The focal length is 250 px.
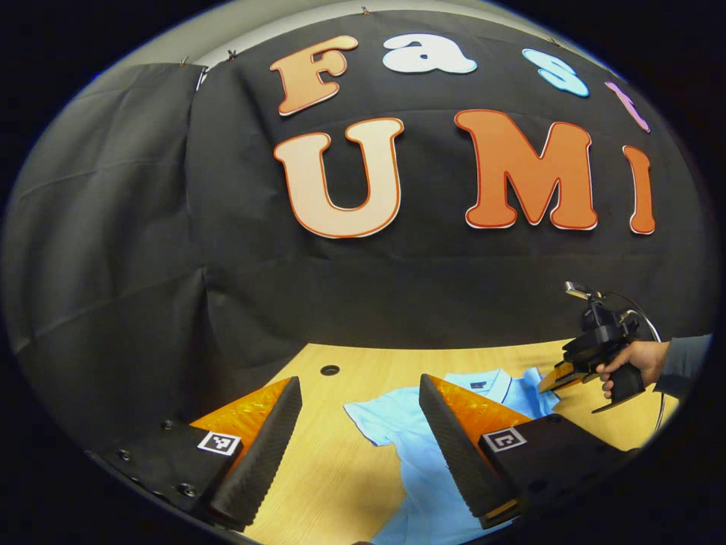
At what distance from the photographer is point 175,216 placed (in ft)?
1.759

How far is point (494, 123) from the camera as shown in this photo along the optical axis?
38.5 cm

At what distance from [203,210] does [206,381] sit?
1.928 ft

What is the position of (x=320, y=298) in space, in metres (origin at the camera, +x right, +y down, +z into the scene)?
(-0.125, 0.087, 0.697)

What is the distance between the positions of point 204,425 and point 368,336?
0.652 m

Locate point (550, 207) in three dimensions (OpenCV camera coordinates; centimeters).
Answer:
(44.4, -17.8, 42.9)

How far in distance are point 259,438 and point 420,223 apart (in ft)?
1.781

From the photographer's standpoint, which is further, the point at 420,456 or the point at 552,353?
the point at 552,353

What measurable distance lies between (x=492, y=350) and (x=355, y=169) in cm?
66.8

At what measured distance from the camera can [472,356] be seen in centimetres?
59.1

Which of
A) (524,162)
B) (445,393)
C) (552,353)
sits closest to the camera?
(445,393)

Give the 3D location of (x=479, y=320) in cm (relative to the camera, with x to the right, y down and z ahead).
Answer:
(31.8, 14.7, 59.6)

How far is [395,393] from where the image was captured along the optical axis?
488mm

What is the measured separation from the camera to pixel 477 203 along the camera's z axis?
0.481 metres

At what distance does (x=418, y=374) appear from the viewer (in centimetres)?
55.6

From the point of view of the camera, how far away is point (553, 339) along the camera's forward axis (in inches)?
21.62

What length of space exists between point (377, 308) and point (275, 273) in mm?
321

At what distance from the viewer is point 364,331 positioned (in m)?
0.701

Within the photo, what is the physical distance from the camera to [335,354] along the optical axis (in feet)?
2.270

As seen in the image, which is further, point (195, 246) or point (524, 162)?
point (195, 246)

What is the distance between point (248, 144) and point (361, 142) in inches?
13.78

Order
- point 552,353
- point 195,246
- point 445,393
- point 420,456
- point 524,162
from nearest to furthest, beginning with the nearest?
point 445,393
point 420,456
point 524,162
point 552,353
point 195,246

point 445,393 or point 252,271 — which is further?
point 252,271
